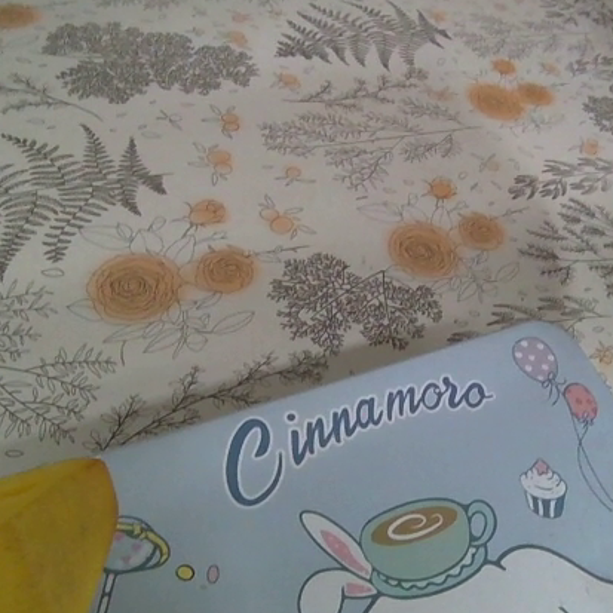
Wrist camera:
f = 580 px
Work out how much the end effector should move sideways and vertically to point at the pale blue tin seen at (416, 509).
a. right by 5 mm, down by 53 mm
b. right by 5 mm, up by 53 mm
a. right by 5 mm, down by 53 mm

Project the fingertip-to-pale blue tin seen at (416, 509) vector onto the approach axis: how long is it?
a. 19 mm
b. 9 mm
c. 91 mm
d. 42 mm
d. 42 mm

